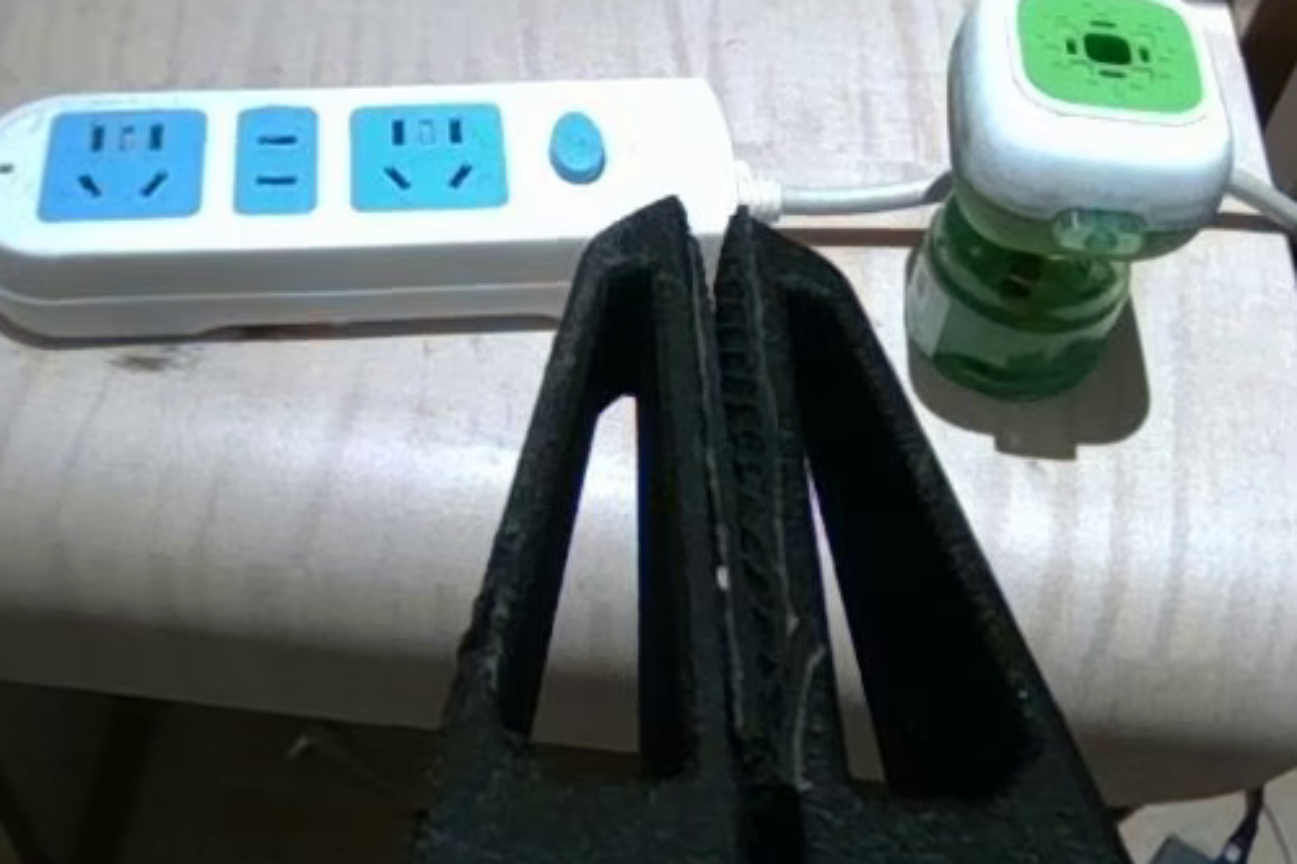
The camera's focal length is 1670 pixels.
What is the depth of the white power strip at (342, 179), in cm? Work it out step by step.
Real size ~ 5.6 cm
Edge pixels: (339, 90), (347, 326)
Size in pixels = sqrt((347 - 339)**2 + (326 - 90)**2) = 236 px
Distance = focal length * real size / size in pixels = 1670 * 5.6 / 236 = 39.6 cm
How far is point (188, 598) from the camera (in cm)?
36.9
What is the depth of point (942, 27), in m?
0.454
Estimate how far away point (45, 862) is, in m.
1.060
